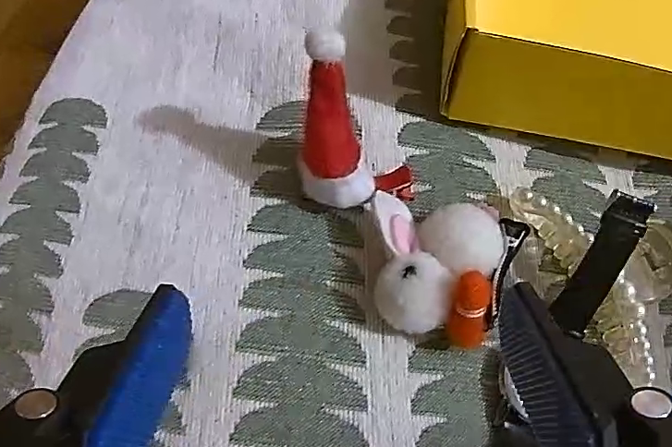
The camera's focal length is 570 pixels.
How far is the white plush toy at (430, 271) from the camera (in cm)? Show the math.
True size ≈ 4.7 cm
Endpoints: (422, 333), (439, 209)
Apparent size = √((439 - 422)² + (333 - 209)²) = 125 px
Distance = focal length × true size / apparent size = 570 × 4.7 / 125 = 21.4 cm
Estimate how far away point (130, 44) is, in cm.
29.0
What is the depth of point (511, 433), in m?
0.187
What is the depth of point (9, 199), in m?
0.242
